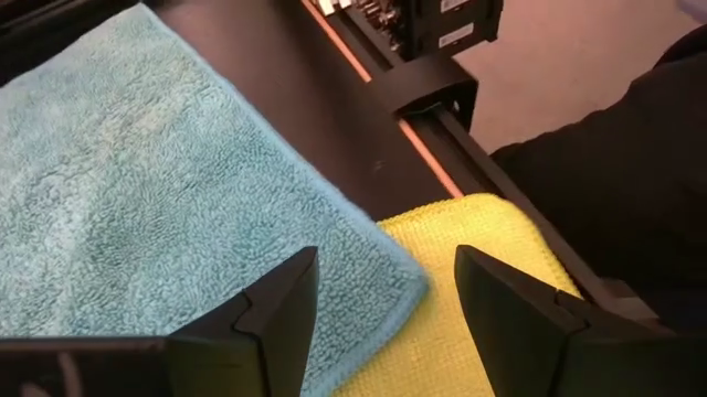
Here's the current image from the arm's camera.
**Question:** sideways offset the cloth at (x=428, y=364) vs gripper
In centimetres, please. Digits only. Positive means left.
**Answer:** -1.1

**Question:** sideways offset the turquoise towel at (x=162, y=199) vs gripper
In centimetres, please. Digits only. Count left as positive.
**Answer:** 9.5

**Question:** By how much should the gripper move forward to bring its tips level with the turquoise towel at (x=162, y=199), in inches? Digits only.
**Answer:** 2.0

